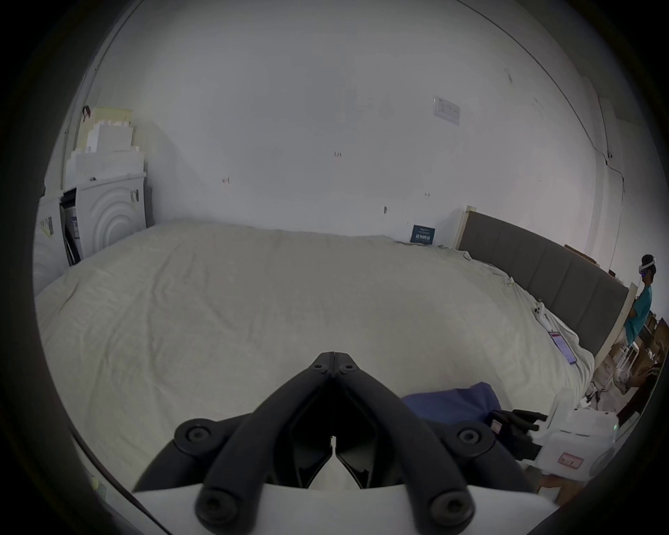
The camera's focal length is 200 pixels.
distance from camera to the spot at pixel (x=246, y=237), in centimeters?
~82.1 centimeters

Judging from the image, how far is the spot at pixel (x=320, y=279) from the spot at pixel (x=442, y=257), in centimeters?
~74.2 centimeters

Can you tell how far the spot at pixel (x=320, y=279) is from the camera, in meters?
~0.568 meters

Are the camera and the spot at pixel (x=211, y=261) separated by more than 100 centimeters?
nope

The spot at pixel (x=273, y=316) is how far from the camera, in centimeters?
~39.3 centimeters

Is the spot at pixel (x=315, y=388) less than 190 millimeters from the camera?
yep

